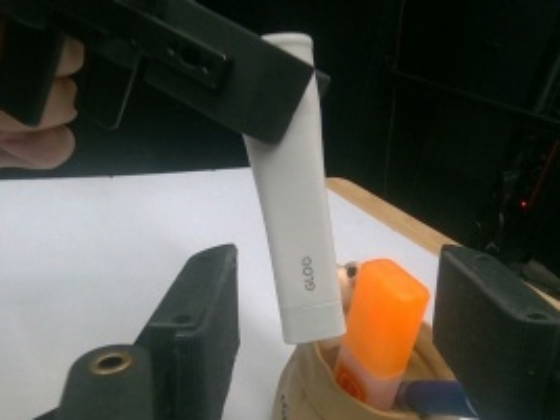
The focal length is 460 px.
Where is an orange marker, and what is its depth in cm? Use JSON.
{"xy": [389, 297], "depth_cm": 15.0}
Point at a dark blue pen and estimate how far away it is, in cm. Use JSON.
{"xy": [427, 395], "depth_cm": 15.3}
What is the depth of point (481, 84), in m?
1.39
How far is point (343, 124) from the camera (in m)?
1.49
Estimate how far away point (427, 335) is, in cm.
21.6
